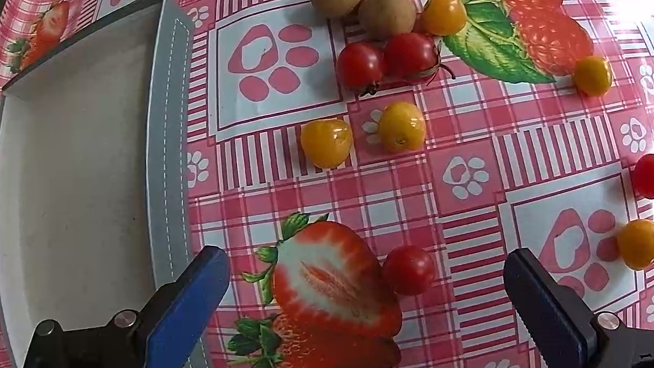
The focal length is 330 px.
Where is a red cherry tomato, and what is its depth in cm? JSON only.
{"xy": [410, 268], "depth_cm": 11.8}
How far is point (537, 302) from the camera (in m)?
0.079
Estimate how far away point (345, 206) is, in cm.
13.8
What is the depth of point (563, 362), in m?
0.060
